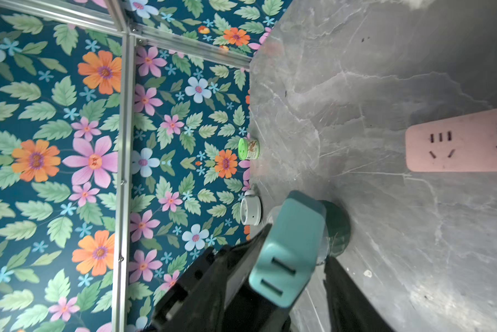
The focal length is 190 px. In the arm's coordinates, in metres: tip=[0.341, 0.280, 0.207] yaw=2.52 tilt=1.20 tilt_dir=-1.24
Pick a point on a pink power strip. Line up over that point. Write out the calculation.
Pink power strip: pixel (478, 142)
Going straight down, the gripper lands at: (452, 229)
Gap right in the image ≈ 0.031 m
Gap up in the image ≈ 0.072 m
Image right, in the arm's axes = (cos(yaw), sin(yaw)) = (cos(2.52), sin(2.52)) = (-0.813, 0.582)
Image up, in the arm's axes = (-sin(yaw), cos(yaw)) = (-0.582, -0.813)
Move = gap right × image right + gap up × image up = 0.031 × (-0.813, 0.582) + 0.072 × (-0.582, -0.813) = (-0.067, -0.040) m
Target = tip + move = (0.341, 0.280) + (-0.067, -0.040) = (0.274, 0.240) m
Distance to move = √((-0.067)² + (-0.040)²) = 0.078 m
Already lined up (within 0.02 m)? 0.078 ≥ 0.02, so no
